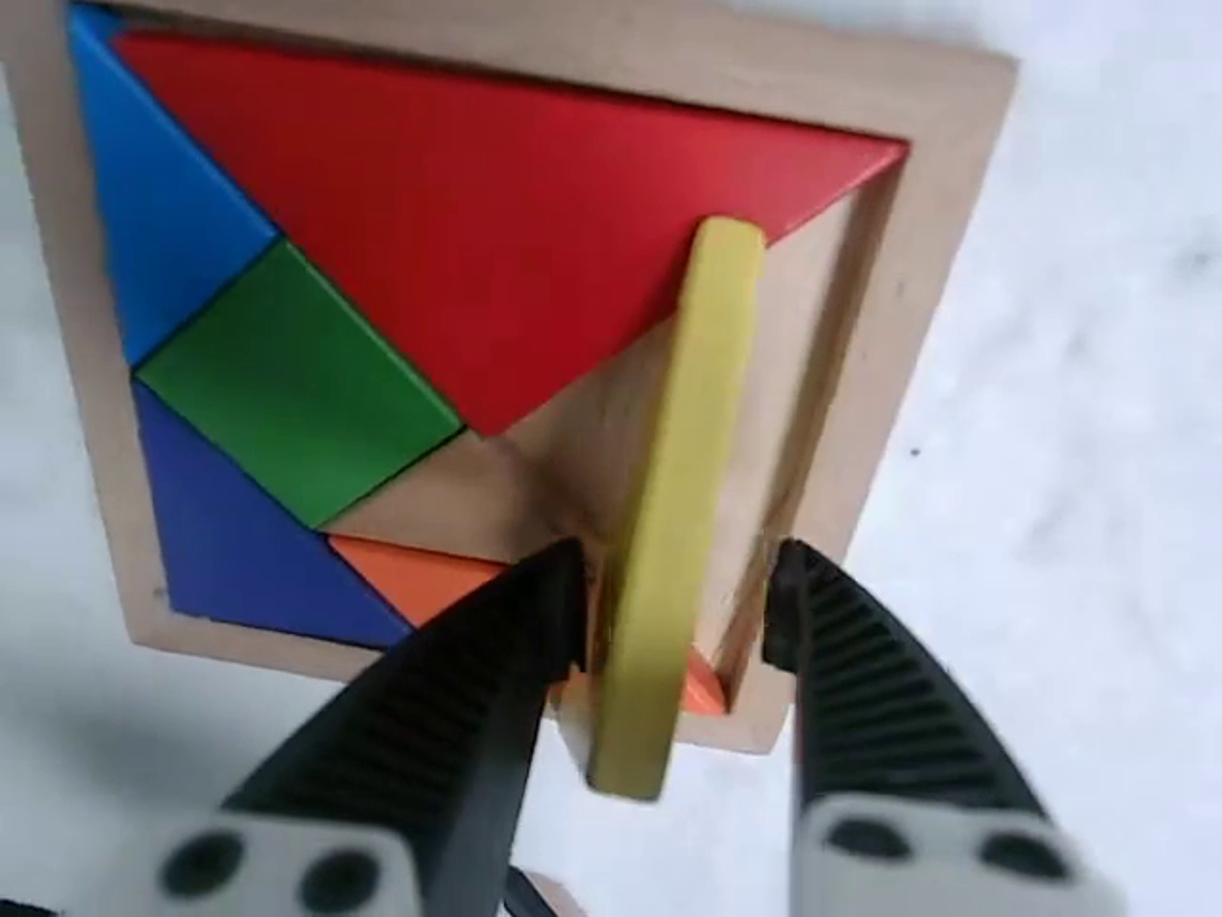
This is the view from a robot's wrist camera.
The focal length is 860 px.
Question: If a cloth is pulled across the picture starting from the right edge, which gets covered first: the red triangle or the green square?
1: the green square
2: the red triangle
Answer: 2

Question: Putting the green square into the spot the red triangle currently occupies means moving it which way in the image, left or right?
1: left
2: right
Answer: 2

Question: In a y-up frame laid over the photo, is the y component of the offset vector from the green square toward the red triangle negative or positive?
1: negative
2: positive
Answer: 2

